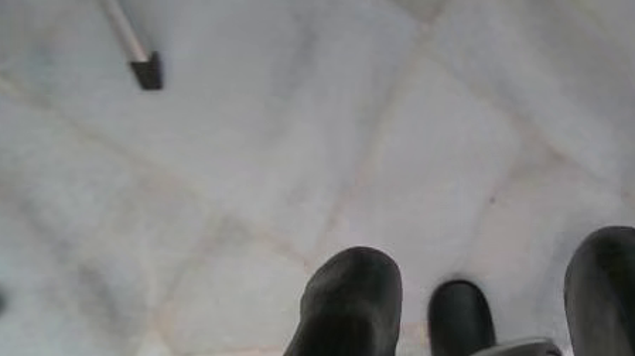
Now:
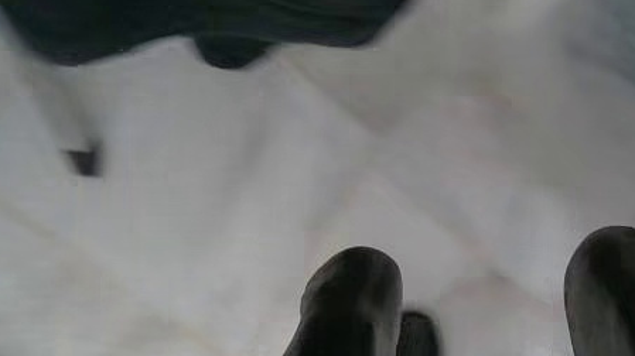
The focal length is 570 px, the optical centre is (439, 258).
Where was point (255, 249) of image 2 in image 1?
[315, 145]
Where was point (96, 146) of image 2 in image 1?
[155, 56]
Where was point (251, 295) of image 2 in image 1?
[315, 191]
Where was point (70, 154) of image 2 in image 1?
[132, 67]
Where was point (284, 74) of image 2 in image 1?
out of view
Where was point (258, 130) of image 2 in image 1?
[305, 28]
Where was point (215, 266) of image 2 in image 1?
[279, 165]
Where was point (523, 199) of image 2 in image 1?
[576, 72]
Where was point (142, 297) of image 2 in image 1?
[213, 202]
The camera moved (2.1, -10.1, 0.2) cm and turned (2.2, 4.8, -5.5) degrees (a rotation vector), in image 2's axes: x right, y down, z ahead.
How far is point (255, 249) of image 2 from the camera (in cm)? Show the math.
Match in image 1: (315, 145)
Lens distortion: small
Without the rotation = (315, 145) rotated by (-2.2, -4.8, 5.5) degrees = (276, 152)
Shift in y = 152 - 249 = -97 px
Pixels from centre = 152 - 258 = -106 px
Depth = (focal length * move down - pixels from centre * move ahead) / shift = (570 * (-10.1) - (-106) * 0.2) / (-97) = (-5757 - (-21.2)) / (-97) = -5735.8 / (-97) = 59.1 cm
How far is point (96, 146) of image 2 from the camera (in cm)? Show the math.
Match in image 1: (155, 56)
Lens distortion: small
Without the rotation = (155, 56) rotated by (-2.2, -4.8, 5.5) degrees = (118, 43)
Shift in y = 43 - 146 = -103 px
Pixels from centre = 43 - 258 = -215 px
Depth = (focal length * move down - pixels from centre * move ahead) / shift = (570 * (-10.1) - (-215) * 0.2) / (-103) = (-5757 - (-43)) / (-103) = -5714 / (-103) = 55.5 cm
